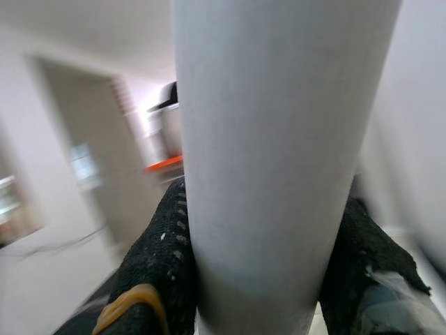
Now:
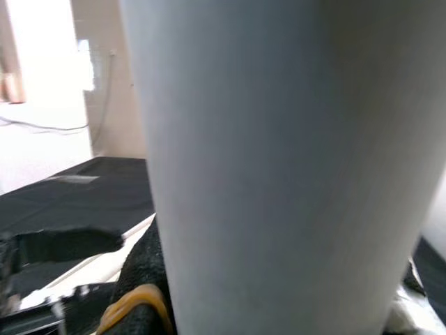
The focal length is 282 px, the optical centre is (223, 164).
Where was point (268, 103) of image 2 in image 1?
out of view
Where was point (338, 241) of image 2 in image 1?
out of view
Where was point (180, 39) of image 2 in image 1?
out of view
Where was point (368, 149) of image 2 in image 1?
out of view
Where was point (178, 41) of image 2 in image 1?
out of view
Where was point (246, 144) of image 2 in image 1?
out of view
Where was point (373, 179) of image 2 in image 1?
out of view
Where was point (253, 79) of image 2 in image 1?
out of view
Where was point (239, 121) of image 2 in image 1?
out of view
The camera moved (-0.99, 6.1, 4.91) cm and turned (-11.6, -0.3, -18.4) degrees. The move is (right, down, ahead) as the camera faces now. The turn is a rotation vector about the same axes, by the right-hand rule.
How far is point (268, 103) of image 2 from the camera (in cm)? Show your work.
Same point in image 1: out of view, so can't triangulate
Depth ≈ 4.2 cm
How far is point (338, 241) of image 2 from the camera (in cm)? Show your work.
Same point in image 1: out of view, so can't triangulate
Depth ≈ 5.1 cm
